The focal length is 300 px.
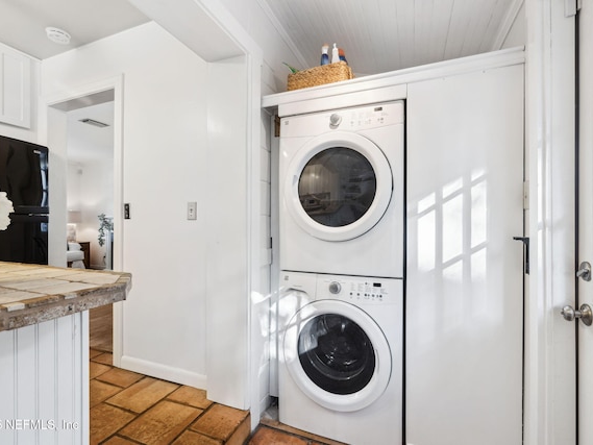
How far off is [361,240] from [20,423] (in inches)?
51.4

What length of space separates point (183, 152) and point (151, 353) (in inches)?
53.2

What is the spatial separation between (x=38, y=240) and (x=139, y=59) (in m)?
1.54

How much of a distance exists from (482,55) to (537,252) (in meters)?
0.87

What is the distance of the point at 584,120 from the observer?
108 centimetres

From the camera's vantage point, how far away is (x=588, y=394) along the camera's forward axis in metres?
1.08

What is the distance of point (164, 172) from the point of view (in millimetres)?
2000

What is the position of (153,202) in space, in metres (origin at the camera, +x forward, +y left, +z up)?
(2.03, 0.95, 0.13)

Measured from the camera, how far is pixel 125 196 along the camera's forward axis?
211 cm

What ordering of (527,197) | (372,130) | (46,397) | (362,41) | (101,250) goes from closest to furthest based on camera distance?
(46,397)
(527,197)
(372,130)
(362,41)
(101,250)

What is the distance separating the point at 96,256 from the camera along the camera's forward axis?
266 inches

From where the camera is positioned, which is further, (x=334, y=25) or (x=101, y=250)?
(x=101, y=250)

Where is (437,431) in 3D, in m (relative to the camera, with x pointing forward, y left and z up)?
(1.40, -0.65, -0.96)

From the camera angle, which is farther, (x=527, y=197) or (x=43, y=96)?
(x=43, y=96)

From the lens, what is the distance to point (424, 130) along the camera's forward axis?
1.43 metres

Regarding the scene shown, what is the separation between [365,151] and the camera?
4.88ft

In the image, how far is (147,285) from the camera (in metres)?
2.05

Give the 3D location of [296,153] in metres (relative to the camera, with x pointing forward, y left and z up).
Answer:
(1.64, 0.00, 0.37)

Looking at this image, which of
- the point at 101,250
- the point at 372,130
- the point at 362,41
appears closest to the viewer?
the point at 372,130

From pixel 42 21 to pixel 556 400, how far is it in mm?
3417

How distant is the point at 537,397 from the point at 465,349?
0.28 metres

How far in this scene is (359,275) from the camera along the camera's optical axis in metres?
1.51

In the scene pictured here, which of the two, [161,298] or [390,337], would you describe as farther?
[161,298]
